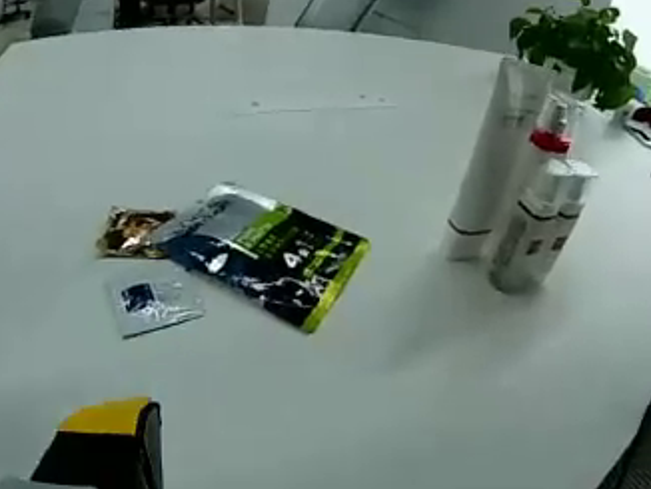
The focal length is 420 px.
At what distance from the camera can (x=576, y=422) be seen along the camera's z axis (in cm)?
24.5

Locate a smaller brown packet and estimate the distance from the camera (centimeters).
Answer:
(136, 228), 34.5 centimeters

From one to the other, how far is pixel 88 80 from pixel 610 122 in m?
1.32

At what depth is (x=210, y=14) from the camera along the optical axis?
346.0cm

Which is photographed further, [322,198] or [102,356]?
[322,198]

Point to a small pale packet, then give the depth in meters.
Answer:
[160, 304], 0.290 meters

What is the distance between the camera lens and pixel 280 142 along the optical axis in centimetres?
51.4

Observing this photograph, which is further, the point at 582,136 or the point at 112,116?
the point at 582,136

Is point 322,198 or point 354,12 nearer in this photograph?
point 322,198

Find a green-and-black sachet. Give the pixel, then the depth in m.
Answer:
(272, 256), 0.341 m

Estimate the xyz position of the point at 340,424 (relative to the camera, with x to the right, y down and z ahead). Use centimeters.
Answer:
(0.5, 10.9, 24.0)

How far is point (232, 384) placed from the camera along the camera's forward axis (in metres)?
0.25

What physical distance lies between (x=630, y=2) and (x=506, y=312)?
2623mm

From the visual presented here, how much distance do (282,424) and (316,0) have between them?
123.6 centimetres

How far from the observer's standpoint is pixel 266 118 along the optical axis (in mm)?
565

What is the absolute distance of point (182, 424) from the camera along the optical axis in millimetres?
223

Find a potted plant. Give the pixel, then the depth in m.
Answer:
(578, 50), 0.807 m

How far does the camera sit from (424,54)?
1.11 m

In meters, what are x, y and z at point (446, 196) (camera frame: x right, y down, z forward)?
(0.139, -0.055, 0.471)

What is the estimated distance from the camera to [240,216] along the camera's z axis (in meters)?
0.38

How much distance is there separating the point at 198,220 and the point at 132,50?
610 millimetres
